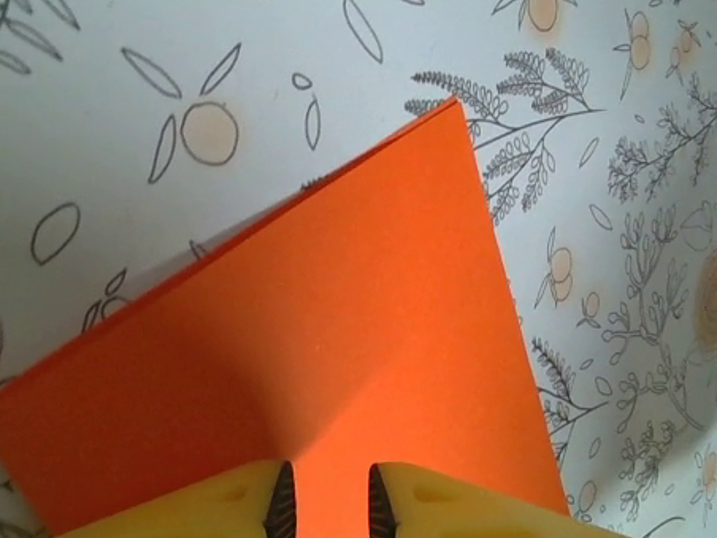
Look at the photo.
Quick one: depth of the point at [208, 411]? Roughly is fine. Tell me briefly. Roughly 9 cm from the viewpoint.
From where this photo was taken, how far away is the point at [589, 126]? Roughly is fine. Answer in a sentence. It's roughly 16 cm from the lens.
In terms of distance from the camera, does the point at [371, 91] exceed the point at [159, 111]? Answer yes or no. Yes.
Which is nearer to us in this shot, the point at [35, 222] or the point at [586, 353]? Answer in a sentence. The closer one is the point at [35, 222].
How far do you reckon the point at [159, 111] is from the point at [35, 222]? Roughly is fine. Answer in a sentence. I'd say 2 cm.
